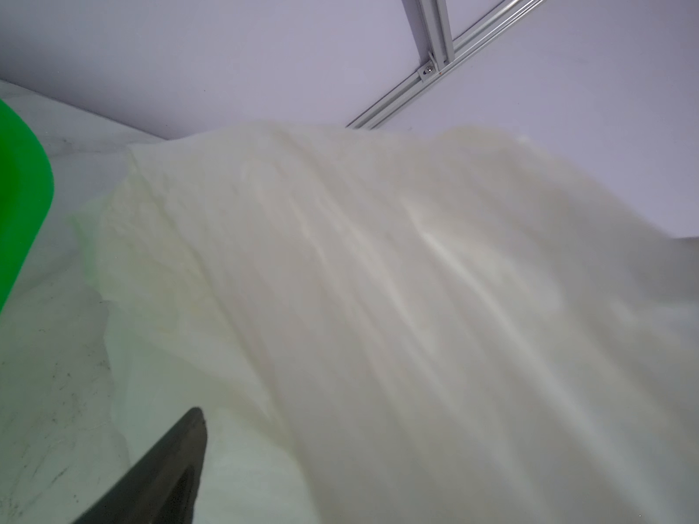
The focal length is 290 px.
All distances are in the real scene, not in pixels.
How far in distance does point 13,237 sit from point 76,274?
118 millimetres

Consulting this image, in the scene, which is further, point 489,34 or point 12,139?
point 489,34

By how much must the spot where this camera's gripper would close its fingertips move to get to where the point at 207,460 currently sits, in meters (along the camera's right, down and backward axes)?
(-0.078, 0.063, -0.080)

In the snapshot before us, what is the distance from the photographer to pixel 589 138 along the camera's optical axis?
0.488 metres

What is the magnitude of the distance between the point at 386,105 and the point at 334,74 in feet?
0.495

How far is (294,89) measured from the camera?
46.4cm

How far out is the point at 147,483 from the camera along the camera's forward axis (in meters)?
0.062

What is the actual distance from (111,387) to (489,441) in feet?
0.935

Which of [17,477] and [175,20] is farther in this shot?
[175,20]

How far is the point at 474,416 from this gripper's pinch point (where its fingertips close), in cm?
10.8

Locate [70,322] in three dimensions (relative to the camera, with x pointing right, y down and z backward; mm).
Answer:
(-235, 48, -227)

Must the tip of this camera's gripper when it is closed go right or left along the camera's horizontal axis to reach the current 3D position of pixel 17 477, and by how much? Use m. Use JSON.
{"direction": "left", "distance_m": 0.206}

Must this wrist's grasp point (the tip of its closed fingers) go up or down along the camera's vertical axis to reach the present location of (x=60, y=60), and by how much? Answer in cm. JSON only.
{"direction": "up", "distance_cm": 24.5}

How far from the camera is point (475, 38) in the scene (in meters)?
0.526

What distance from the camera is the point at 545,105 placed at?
50.9 centimetres

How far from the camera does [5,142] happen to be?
6.39 inches

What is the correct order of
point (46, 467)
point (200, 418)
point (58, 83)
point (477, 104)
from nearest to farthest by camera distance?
point (200, 418) < point (46, 467) < point (58, 83) < point (477, 104)

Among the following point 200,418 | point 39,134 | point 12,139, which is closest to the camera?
point 200,418

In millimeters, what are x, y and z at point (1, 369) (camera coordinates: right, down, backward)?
(-242, 70, -184)

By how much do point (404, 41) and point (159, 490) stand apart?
58.3 cm

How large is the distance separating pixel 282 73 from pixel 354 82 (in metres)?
0.145

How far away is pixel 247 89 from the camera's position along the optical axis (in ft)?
1.378

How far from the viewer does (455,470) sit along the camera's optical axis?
87 millimetres

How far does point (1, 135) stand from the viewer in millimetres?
161

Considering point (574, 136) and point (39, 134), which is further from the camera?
point (574, 136)

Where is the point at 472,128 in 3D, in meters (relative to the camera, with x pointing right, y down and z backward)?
(0.210, -0.217, -0.530)

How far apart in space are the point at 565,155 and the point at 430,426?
20.17 inches
